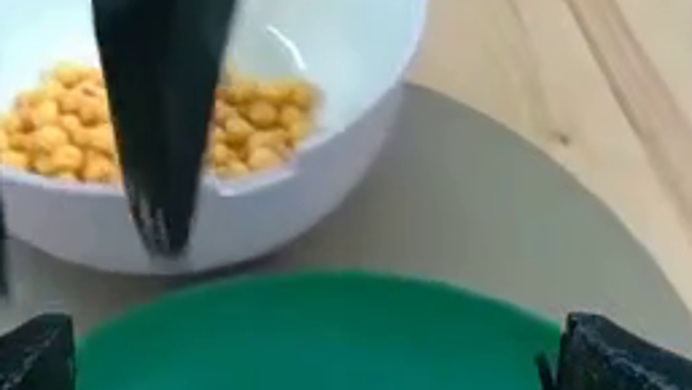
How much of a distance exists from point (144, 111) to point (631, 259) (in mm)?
234

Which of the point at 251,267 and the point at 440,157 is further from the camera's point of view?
the point at 440,157

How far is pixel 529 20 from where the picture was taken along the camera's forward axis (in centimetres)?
43.8

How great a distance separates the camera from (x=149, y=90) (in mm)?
156

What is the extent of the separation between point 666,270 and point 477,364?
9.8 centimetres

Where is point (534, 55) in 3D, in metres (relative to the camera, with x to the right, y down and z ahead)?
(0.085, -0.065, 0.419)

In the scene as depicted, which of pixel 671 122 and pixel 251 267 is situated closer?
pixel 251 267

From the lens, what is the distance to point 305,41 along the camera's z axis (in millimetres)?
361

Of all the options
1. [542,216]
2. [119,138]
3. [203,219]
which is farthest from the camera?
[542,216]

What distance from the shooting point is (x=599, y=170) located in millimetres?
371

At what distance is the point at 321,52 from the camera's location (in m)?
0.357

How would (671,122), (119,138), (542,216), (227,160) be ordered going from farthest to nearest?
(671,122), (542,216), (227,160), (119,138)

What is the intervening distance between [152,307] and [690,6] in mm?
314

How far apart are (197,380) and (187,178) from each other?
133 mm

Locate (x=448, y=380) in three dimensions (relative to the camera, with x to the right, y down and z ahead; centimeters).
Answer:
(3.1, 5.9, 28.2)

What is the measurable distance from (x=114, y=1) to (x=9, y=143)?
0.172 metres

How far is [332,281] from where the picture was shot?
0.925 ft

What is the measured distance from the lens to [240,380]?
27.8cm

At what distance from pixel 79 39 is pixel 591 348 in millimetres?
305

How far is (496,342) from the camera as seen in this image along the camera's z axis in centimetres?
27.9

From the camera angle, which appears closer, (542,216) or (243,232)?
(243,232)

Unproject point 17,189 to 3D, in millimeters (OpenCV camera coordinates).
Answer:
(-94, -2, 239)

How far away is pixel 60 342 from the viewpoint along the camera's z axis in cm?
9.5
